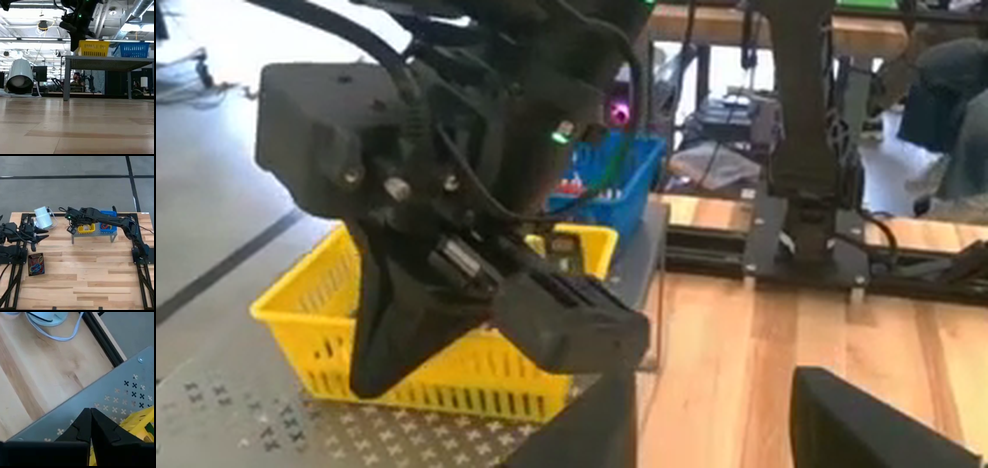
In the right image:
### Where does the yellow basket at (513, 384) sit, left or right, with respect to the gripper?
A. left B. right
A.

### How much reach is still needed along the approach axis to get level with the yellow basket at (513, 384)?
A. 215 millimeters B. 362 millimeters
A.

